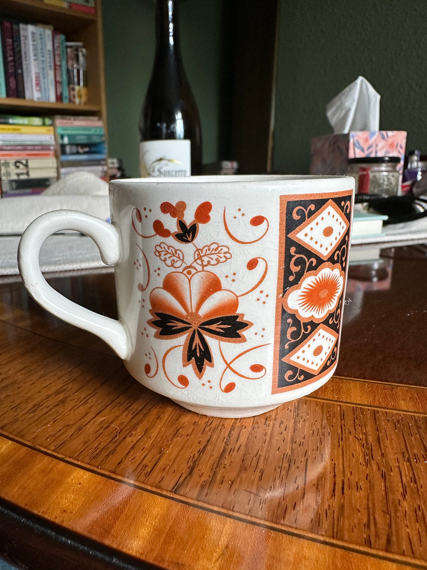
### Let me know the depth of the tissue box @ <355, 149>.
The tissue box @ <355, 149> has a depth from the camera of 0.722 m.

### When you look at this photo, can you tell me which of the two, point <168, 296> or point <351, 140>, is positioned farther away from the camera that took it?
Given point <168, 296> and point <351, 140>, the farther one from the lens is point <351, 140>.

### Tell me which of point <147, 153> and point <187, 394> is more distant from the lens.
Comparing point <147, 153> with point <187, 394>, the object at greater depth is point <147, 153>.

### How much distance lies between the tissue box @ <355, 149> and point <187, 394>, point to point?
The vector from the tissue box @ <355, 149> to point <187, 394> has a length of 0.502 m.

### Not the pixel distance, the real one: how far is point <168, 296> from point <351, 140>?
Between point <168, 296> and point <351, 140>, the distance is 0.482 m.

